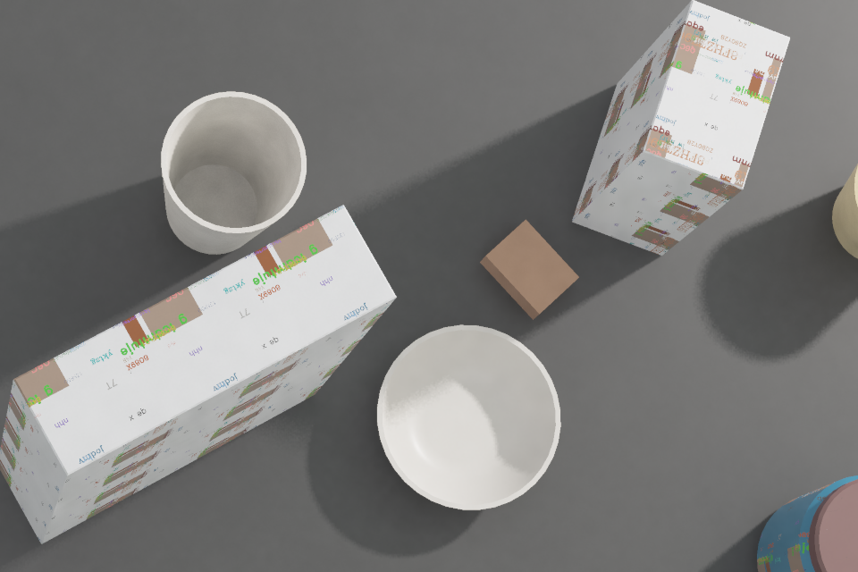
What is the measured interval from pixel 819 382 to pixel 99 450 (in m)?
0.551

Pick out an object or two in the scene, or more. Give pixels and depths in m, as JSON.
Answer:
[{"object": "block", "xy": [529, 269], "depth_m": 1.640}, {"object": "cup", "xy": [230, 170], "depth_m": 1.633}]

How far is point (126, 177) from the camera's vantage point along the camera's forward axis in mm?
1625

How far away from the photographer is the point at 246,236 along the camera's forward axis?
154.0cm

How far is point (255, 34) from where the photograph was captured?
1.658 meters

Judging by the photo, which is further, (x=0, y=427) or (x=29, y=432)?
(x=0, y=427)

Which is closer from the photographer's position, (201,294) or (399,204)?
(201,294)

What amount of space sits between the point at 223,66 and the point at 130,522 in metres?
0.283

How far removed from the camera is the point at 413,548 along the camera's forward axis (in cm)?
161.0

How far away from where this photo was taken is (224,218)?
1.627 meters

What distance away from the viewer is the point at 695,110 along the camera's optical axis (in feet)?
4.966

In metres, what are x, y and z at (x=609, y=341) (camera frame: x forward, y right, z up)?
(1.658, 0.110, -0.034)

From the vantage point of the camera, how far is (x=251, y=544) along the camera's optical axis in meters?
1.593

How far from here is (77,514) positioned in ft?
4.966

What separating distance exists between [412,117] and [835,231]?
27.4 cm

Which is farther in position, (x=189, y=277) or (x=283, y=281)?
(x=189, y=277)

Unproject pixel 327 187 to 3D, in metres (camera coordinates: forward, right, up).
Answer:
(1.646, -0.061, 0.060)

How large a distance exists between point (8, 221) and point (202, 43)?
162 mm
